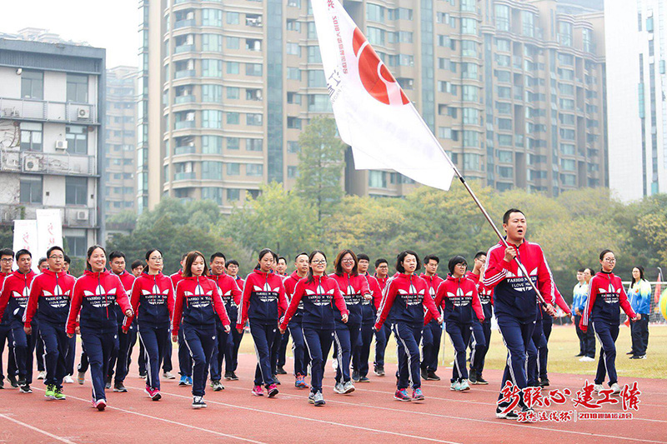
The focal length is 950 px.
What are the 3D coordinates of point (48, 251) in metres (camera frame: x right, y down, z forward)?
(-4.00, 0.42, 13.30)

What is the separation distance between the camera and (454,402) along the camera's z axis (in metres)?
12.7

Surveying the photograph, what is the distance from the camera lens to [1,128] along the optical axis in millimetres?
52406

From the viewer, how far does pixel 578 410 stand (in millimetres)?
11336

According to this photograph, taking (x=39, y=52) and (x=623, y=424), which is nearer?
(x=623, y=424)

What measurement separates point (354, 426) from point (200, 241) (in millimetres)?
56333

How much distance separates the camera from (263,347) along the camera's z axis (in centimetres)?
1352

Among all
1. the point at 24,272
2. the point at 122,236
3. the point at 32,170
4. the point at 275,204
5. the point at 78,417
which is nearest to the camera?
the point at 78,417

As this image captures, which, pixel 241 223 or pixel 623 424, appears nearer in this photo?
pixel 623 424

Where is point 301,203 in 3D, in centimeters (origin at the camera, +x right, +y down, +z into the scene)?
(-261, -149, 7700)

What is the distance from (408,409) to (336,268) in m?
2.78

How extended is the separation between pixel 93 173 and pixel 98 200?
66.2 inches

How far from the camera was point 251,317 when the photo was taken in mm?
13625

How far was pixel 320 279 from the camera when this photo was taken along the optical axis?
1295cm

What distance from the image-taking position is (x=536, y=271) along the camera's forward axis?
1038cm

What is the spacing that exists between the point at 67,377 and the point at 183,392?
3044 mm

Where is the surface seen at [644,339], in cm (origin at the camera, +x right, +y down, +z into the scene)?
(709, 268, 2155)

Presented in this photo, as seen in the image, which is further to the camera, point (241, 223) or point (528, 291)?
point (241, 223)

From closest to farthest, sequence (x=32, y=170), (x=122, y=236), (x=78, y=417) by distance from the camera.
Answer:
(x=78, y=417) < (x=32, y=170) < (x=122, y=236)

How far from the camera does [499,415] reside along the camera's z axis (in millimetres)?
10586

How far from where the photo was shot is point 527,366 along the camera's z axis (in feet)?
35.7

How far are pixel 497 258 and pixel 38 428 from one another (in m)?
5.32

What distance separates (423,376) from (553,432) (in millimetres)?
7059
